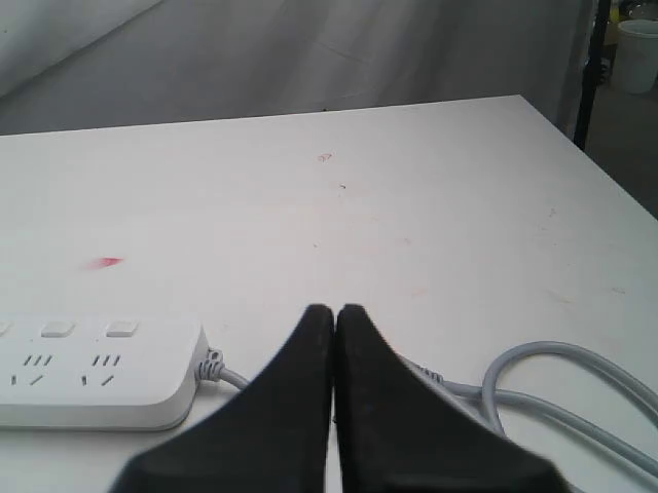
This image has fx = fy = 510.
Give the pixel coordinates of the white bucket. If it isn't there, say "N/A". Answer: (636, 53)
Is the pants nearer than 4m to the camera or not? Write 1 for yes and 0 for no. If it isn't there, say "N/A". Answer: N/A
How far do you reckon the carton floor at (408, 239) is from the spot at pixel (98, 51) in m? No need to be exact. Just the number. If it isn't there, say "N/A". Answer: N/A
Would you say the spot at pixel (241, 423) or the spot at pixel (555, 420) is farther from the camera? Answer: spot at pixel (555, 420)
